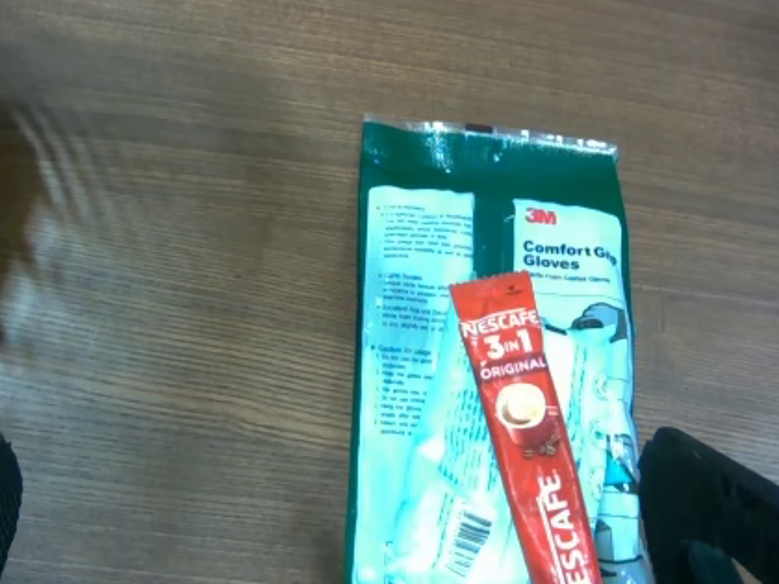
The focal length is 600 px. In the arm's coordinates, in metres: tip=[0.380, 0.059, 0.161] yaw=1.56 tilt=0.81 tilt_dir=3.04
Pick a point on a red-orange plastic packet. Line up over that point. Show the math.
Red-orange plastic packet: pixel (494, 299)
Going straight down, the gripper lands at: (290, 469)
Gap right in the picture: about 0.076 m
Gap up in the picture: about 0.064 m
Picture right, in the arm's axes = (cos(yaw), sin(yaw)) = (cos(1.56), sin(1.56)) = (0.011, 1.000)
Picture up, in the arm's axes = (-sin(yaw), cos(yaw)) = (-1.000, 0.011)
Move = gap right * picture right + gap up * picture up = 0.076 * (0.011, 1.000) + 0.064 * (-1.000, 0.011) = (-0.063, 0.077) m
Goal = tip + move = (0.380, 0.059) + (-0.063, 0.077) = (0.317, 0.136) m
Length of the move = sqrt((-0.063)^2 + 0.077^2) = 0.099 m
Lined up already (within 0.02 m)? 0.099 >= 0.02, so no
